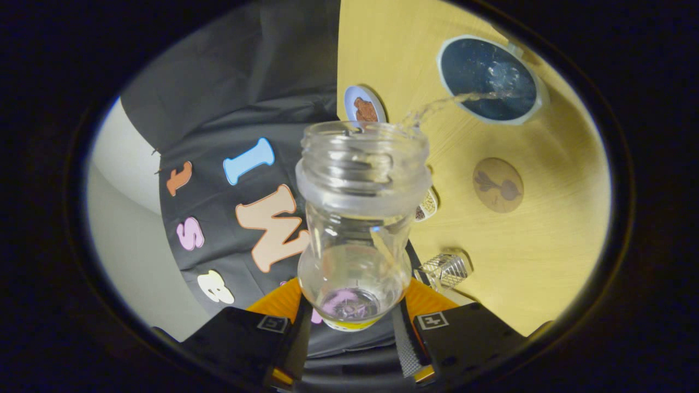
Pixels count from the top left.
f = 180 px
How far is the spot at (458, 197) from where the picture was taken, in inches? Roughly is fine. Reply in plain English. -> The range from the camera to the spot at (458, 197) is 12 inches.
I'd like to know the distance between the spot at (458, 197) and the spot at (421, 87). [inches] Roughly is fine. Reply in plain English. -> The vector from the spot at (458, 197) to the spot at (421, 87) has a length of 9 inches.
When you look at this photo, can you tell me which of the two, the spot at (475, 200) or the spot at (246, 260), is positioned farther away from the camera that took it? Reply in plain English. -> Given the spot at (475, 200) and the spot at (246, 260), the farther one from the lens is the spot at (246, 260).
Which of the spot at (412, 308) and the spot at (421, 87) is at the front, depth-wise? Reply in plain English. -> Of the spot at (412, 308) and the spot at (421, 87), nearest the camera position is the spot at (412, 308).
